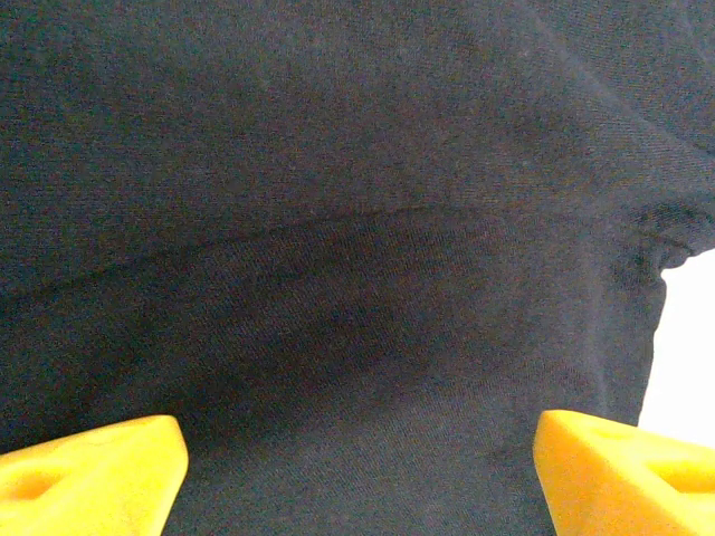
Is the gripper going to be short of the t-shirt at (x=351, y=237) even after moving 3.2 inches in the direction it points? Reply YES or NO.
NO
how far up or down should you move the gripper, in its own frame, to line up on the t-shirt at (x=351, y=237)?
1.2 inches up
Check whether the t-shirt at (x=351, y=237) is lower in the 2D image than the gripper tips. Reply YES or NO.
NO
